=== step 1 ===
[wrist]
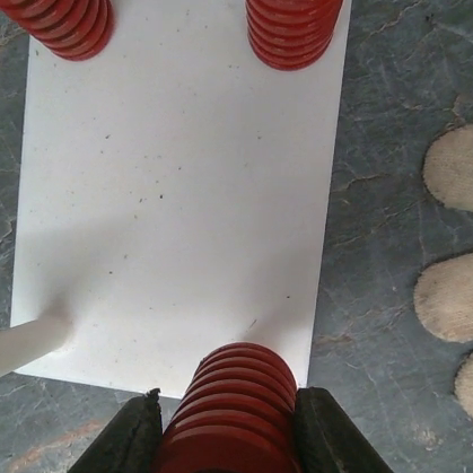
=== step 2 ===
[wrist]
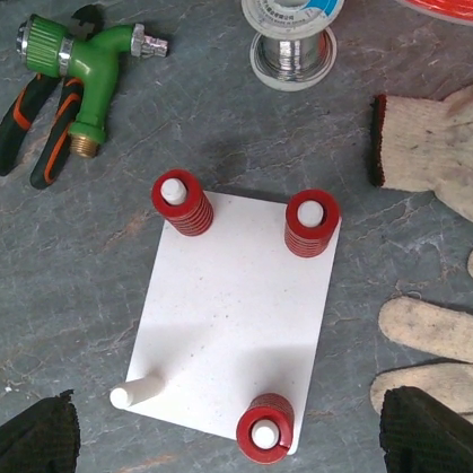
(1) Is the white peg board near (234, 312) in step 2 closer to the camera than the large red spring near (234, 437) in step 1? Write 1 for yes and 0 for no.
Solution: 0
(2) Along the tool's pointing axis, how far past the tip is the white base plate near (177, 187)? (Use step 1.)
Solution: 3.8 inches
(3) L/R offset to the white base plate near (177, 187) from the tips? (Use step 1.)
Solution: left: 0.7 inches
